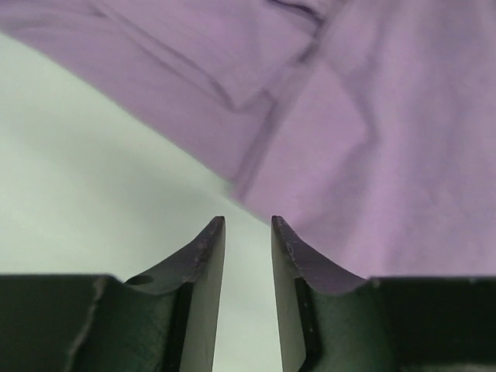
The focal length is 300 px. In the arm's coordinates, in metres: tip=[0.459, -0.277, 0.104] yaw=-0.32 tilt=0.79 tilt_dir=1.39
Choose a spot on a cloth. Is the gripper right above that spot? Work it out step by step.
Cloth: at (345, 114)
Going straight down, the gripper lands at: (260, 200)
Offset right in the image ≈ 0.059 m
Offset up in the image ≈ 0.060 m
Image right, in the arm's axes = (cos(yaw), sin(yaw)) = (cos(-0.32), sin(-0.32)) = (0.949, -0.315)
Image up, in the arm's axes = (-sin(yaw), cos(yaw)) = (0.315, 0.949)
Move = offset right · image right + offset up · image up = 0.059 · (0.949, -0.315) + 0.060 · (0.315, 0.949) = (0.075, 0.038) m
New position = tip + move = (0.459, -0.277) + (0.075, 0.038) = (0.534, -0.239) m
Distance to move = √(0.075² + 0.038²) = 0.084 m
Lined up (within 0.02 m)? 0.084 ≥ 0.02, so no
